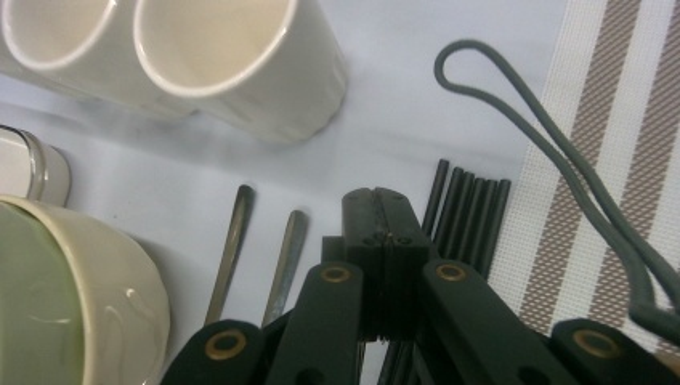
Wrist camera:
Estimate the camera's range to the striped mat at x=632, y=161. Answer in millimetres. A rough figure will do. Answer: 133 millimeters
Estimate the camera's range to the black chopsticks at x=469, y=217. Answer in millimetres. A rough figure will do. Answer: 145 millimeters
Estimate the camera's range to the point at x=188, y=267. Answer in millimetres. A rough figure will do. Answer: 183 millimeters
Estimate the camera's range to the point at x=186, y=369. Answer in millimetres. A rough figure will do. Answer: 50 millimeters
